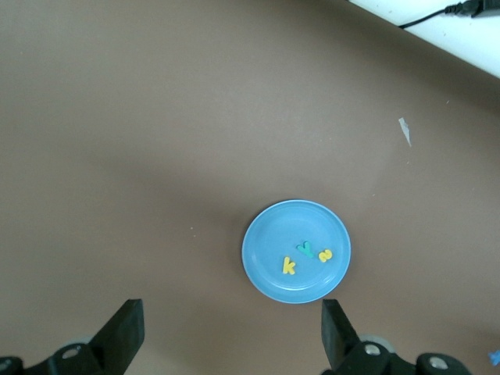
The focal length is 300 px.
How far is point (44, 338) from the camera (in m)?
0.602
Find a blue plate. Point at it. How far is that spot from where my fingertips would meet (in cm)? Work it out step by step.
Where the fingertips would meet: pixel (233, 305), depth ≈ 16.4 cm
Blue plate: pixel (295, 230), depth ≈ 56.6 cm
Forward = object depth − fingertip depth = 56.6 − 16.4 = 40.2 cm
Right of the fingertips ≈ 9.1 cm
Down from the fingertips ≈ 1.2 cm
Total distance = √(forward² + right² + down²) = √(40.2² + 9.1² + 1.2²) = 41.2 cm
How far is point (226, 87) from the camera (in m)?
0.538
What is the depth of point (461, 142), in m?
0.549
